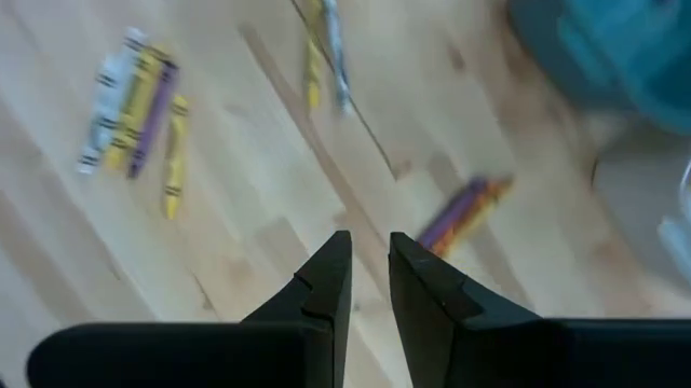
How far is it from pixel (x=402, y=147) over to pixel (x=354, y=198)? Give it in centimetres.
5.3 cm
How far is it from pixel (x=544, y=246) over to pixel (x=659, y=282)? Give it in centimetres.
9.7 cm
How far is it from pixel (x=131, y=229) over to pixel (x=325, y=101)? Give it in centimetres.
18.0 cm
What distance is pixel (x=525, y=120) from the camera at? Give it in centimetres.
26.1 cm
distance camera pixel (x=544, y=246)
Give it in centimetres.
27.2 cm
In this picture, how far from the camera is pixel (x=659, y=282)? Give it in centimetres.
27.5 cm
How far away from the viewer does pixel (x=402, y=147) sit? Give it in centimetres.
26.4 cm
